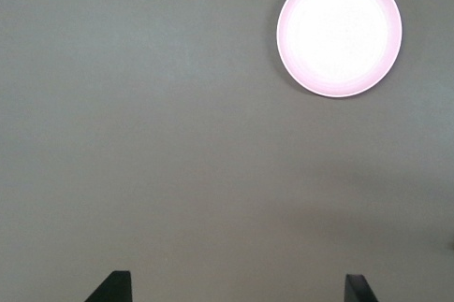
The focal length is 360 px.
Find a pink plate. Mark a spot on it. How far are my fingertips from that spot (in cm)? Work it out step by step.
Where the fingertips would meet: pixel (238, 295), depth: about 16.4 cm
Pink plate: pixel (339, 33), depth: about 59.7 cm
Forward = object depth - fingertip depth = 59.7 - 16.4 = 43.3 cm
Right of the fingertips: about 13.9 cm
Down from the fingertips: about -26.9 cm
Straight-line distance = sqrt(forward^2 + right^2 + down^2) = sqrt(43.3^2 + 13.9^2 + (-26.9)^2) = 52.8 cm
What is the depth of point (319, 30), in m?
0.597
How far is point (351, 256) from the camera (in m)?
0.658
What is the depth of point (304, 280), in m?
0.667
